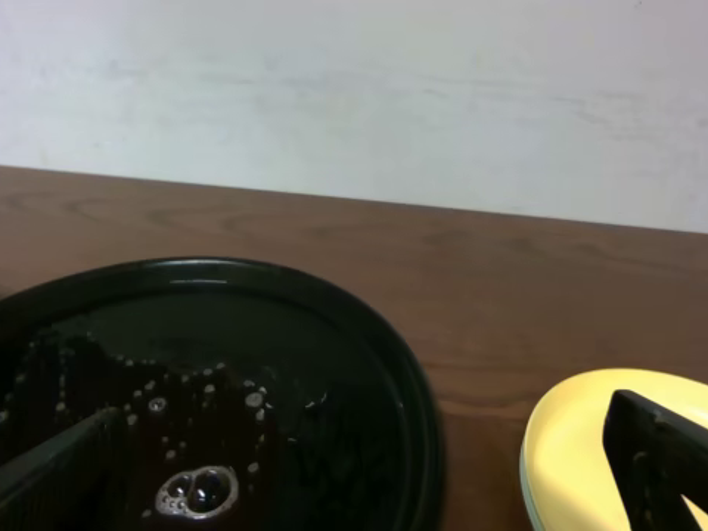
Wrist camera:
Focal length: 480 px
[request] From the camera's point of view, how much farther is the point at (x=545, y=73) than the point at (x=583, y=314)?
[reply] 109 millimetres
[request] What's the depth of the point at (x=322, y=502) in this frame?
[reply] 257 millimetres
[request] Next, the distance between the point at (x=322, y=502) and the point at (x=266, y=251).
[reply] 288 millimetres
